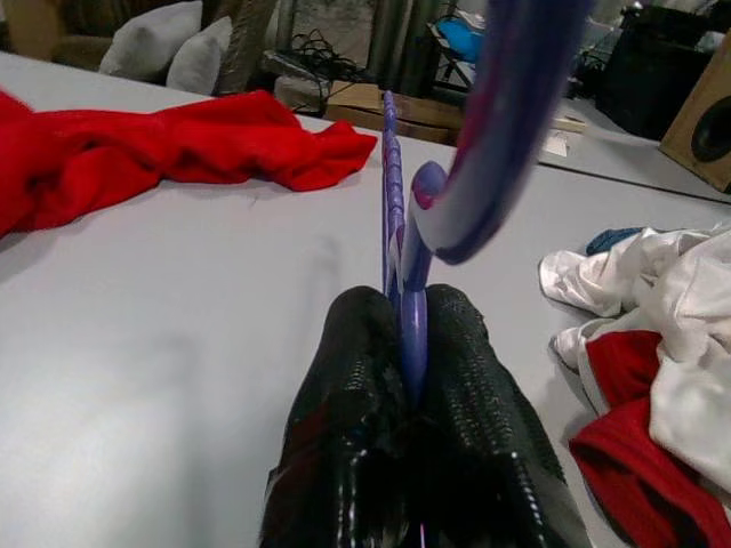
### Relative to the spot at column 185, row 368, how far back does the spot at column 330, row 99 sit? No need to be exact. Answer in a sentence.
Taking the spot at column 185, row 368 as the reference, the spot at column 330, row 99 is farther away by 101 cm.

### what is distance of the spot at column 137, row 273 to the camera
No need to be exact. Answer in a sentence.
The camera's distance to the spot at column 137, row 273 comes out to 31 cm.

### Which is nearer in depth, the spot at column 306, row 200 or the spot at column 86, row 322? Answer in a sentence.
Between the spot at column 306, row 200 and the spot at column 86, row 322, the one that comes first in depth is the spot at column 86, row 322.

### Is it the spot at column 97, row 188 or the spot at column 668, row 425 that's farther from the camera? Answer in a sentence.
Of the spot at column 97, row 188 and the spot at column 668, row 425, the one with the larger depth is the spot at column 97, row 188.

